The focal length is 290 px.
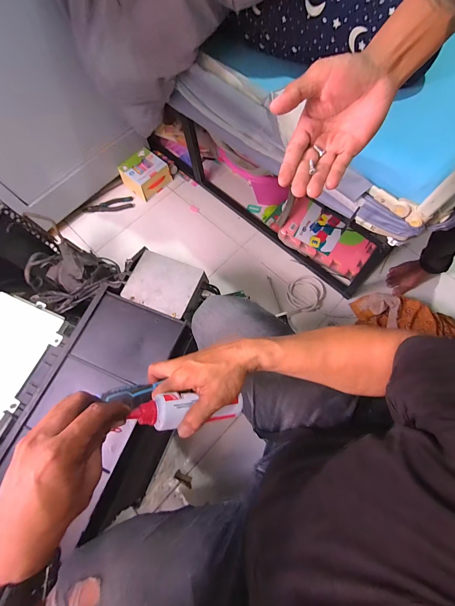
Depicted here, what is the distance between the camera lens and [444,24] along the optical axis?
24.9cm

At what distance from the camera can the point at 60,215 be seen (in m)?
1.138

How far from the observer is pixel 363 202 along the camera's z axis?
1.906 ft

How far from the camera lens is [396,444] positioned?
0.783 feet

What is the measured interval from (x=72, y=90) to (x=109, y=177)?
1.018 ft

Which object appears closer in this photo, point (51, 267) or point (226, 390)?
point (226, 390)

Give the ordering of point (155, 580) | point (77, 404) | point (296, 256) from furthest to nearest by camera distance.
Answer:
1. point (296, 256)
2. point (155, 580)
3. point (77, 404)

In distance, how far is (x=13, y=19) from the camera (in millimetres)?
744

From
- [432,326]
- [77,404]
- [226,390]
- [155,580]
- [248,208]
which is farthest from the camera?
[248,208]

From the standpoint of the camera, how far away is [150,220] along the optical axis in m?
1.160

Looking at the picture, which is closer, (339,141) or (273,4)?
(339,141)

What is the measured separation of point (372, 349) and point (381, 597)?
241mm

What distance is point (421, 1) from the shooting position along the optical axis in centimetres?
24.5

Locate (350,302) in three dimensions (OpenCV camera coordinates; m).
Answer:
(0.415, -0.004, 0.942)

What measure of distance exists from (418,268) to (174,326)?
84.7 centimetres

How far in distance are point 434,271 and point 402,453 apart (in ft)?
2.839

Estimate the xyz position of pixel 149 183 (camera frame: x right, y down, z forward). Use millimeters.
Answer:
(-307, -477, 1127)

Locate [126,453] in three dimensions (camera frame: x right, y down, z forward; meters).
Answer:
(-0.187, 0.283, 0.556)

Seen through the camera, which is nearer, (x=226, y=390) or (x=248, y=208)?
(x=226, y=390)

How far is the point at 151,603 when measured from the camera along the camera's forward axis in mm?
412

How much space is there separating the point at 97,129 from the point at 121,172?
0.176 m

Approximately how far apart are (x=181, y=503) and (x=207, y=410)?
2.096ft

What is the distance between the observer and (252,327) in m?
0.510
